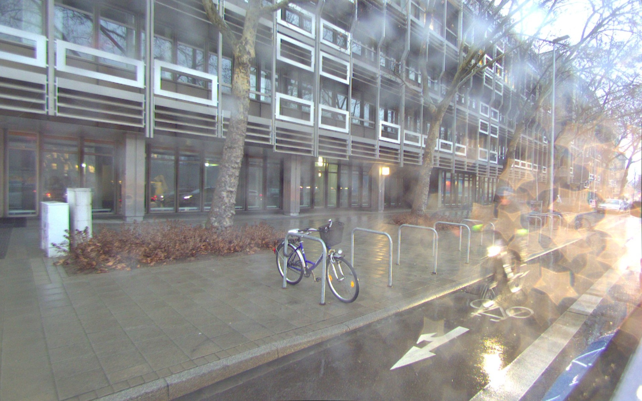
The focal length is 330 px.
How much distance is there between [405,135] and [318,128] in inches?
304

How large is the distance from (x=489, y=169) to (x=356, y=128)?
716 inches

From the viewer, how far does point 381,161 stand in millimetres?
22097

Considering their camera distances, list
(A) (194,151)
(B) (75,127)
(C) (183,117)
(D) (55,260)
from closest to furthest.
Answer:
(D) (55,260), (B) (75,127), (C) (183,117), (A) (194,151)

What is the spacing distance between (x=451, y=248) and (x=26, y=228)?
11917 millimetres

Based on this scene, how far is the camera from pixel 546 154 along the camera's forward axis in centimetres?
4495

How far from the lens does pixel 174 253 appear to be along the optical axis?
21.2 ft

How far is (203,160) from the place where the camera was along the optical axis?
53.7 ft

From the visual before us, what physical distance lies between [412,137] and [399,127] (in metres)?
3.27

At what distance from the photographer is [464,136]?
31.8 metres

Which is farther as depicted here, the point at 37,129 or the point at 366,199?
the point at 366,199

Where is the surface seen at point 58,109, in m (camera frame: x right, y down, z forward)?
(-7.86, -2.55, 10.10)

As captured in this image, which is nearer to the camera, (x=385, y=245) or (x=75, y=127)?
(x=385, y=245)

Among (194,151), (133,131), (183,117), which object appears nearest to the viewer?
(133,131)

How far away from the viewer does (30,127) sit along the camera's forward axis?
11687mm

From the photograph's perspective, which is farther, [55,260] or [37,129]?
[37,129]

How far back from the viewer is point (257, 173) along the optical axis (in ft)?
63.6

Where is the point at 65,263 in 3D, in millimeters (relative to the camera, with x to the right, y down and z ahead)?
(-4492, 1149, 5933)

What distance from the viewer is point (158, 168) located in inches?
1241

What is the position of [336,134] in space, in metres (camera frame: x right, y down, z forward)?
(1.04, -3.04, 16.96)

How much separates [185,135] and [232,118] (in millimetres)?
5057

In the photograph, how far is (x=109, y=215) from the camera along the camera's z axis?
13299mm

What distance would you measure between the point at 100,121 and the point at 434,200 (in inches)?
930
